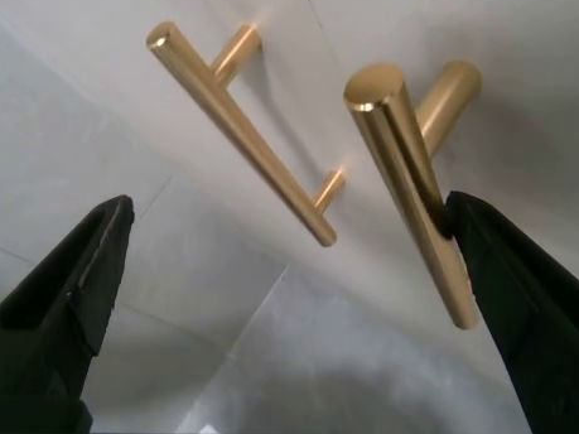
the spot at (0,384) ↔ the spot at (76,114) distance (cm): 50
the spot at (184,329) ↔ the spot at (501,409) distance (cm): 53
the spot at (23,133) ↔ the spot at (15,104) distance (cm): 3
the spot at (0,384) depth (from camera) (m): 0.06
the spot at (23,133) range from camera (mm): 456
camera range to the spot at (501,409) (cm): 61
